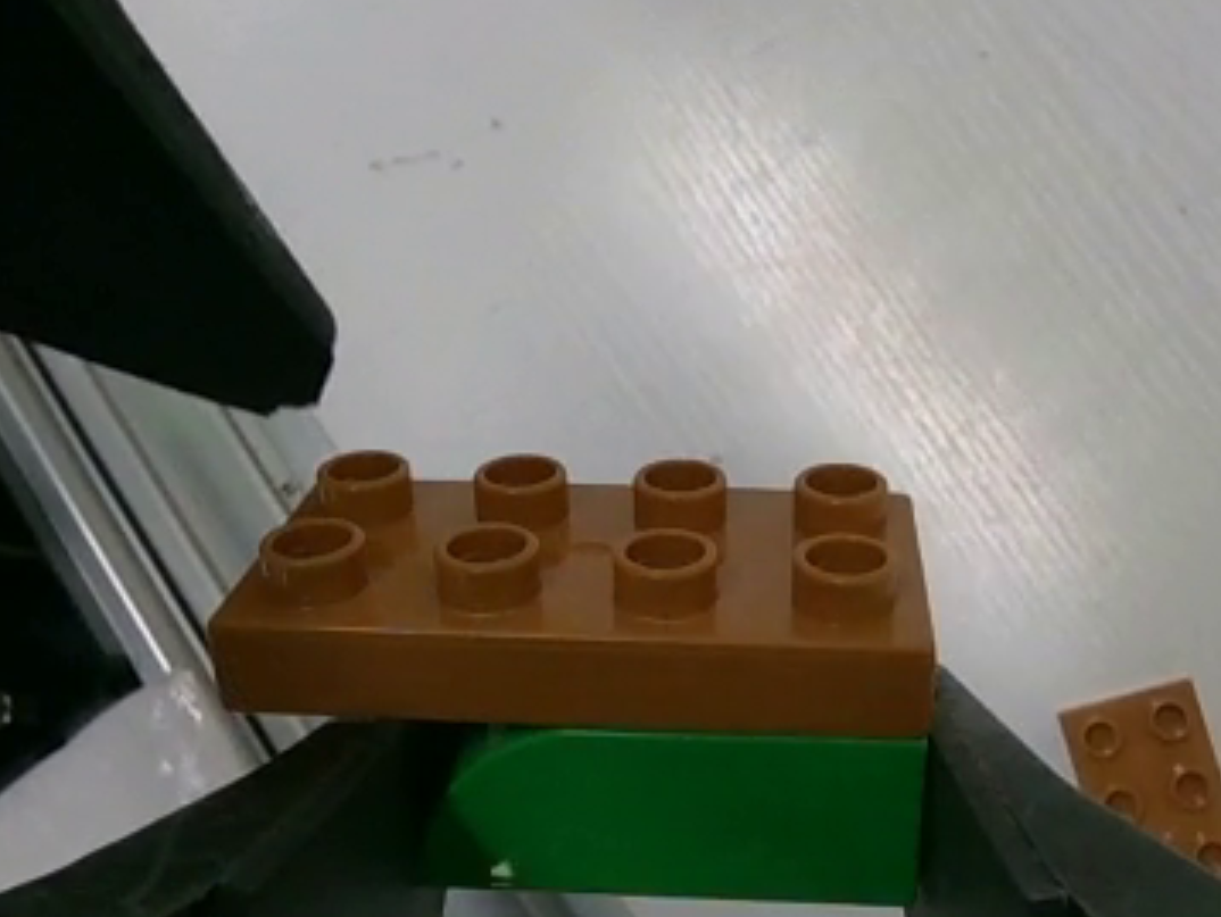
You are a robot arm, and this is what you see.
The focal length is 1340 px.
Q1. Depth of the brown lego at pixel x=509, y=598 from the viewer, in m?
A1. Somewhere near 0.118m.

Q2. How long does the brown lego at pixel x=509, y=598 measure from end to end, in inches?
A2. I'd say 2.5in.

